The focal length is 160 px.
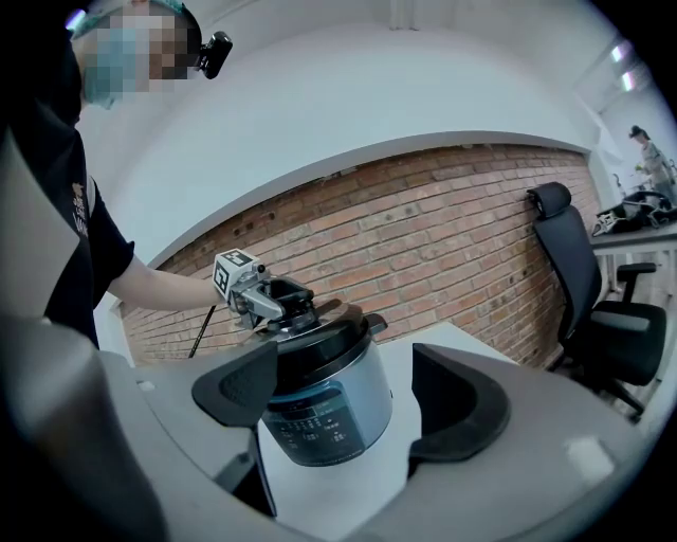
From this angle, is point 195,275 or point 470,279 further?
point 195,275

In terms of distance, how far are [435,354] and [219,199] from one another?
758 millimetres

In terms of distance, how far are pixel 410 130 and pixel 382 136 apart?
0.369 ft

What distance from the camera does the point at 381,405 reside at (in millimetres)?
197

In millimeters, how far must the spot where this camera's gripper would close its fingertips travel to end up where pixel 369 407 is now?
162

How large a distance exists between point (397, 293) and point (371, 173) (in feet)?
1.610

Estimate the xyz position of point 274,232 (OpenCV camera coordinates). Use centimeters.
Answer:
(-27.6, -15.0, 63.5)

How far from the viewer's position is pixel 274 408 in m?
0.145

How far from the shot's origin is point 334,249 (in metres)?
0.602

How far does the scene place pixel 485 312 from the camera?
0.521 meters

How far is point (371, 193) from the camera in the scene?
0.591 meters

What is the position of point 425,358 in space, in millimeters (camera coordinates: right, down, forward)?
(46, 48, 73)

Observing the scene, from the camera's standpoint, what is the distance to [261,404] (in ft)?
0.195

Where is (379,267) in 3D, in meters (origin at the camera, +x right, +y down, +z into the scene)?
(0.143, -0.003, 0.580)

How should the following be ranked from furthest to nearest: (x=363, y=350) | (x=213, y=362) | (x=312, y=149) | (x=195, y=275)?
(x=195, y=275)
(x=312, y=149)
(x=363, y=350)
(x=213, y=362)

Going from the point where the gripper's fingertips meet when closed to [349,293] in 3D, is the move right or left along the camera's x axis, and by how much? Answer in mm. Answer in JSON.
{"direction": "right", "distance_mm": 42}

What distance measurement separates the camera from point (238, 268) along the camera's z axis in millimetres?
271

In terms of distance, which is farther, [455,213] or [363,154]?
[455,213]

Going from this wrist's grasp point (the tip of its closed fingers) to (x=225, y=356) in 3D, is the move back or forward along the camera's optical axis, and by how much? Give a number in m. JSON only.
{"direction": "back", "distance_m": 0.055}

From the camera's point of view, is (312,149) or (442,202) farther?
(442,202)

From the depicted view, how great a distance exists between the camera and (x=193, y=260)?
0.697 metres

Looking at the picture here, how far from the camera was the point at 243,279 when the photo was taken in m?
0.278

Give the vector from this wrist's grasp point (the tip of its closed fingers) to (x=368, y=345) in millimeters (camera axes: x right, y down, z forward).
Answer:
(50, 64, 119)

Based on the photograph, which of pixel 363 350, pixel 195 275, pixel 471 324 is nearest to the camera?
pixel 363 350

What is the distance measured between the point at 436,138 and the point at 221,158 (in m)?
0.892

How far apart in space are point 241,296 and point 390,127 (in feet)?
2.241

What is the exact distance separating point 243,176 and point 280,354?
0.634 m
